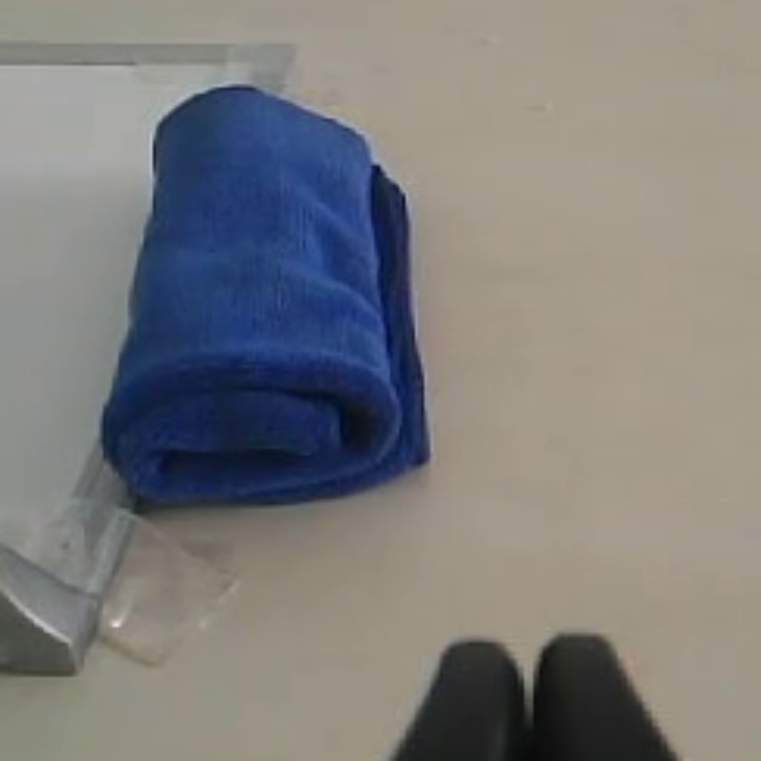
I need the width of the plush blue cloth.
around 3.1 in
